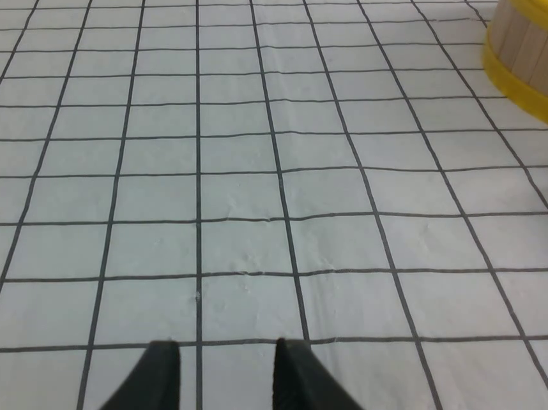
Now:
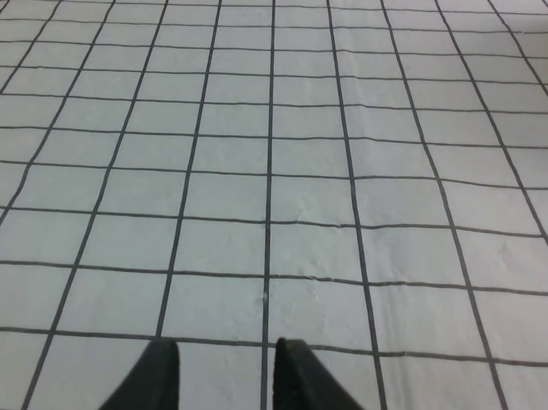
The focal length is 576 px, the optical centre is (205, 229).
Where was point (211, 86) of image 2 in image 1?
[137, 88]
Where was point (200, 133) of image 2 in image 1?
[128, 136]
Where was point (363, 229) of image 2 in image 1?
[291, 221]
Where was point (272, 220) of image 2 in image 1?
[202, 218]
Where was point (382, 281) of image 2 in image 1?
[311, 271]
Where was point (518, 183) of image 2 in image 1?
[438, 166]
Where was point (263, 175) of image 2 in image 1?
[192, 174]
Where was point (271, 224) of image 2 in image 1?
[201, 222]
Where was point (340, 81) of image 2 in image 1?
[264, 77]
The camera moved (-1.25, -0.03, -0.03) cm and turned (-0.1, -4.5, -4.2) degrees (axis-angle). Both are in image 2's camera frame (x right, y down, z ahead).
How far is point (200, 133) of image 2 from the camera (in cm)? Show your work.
Match in image 1: (128, 136)
Lens distortion: small
Without the rotation = (128, 136) rotated by (0.1, 4.5, 4.2) degrees = (181, 132)
Parallax in x = 181 − 200 = -19 px
Pixels from centre = 181 − 205 = -24 px
Depth = (focal length × move right − pixels from centre × move ahead) / parallax = (576 × (-1.25) − (-24) × (-0.03)) / (-19) = (-720 − 0.72) / (-19) = -720.72 / (-19) = 37.9 cm
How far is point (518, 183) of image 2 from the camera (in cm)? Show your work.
Match in image 1: (438, 166)
Lens distortion: small
Without the rotation = (438, 166) rotated by (0.1, 4.5, 4.2) degrees = (497, 182)
Parallax in x = 497 − 518 = -21 px
Pixels from centre = 497 − 205 = 292 px
Depth = (focal length × move right − pixels from centre × move ahead) / parallax = (576 × (-1.25) − 292 × (-0.03)) / (-21) = (-720 − (-8.76)) / (-21) = -711.24 / (-21) = 33.9 cm
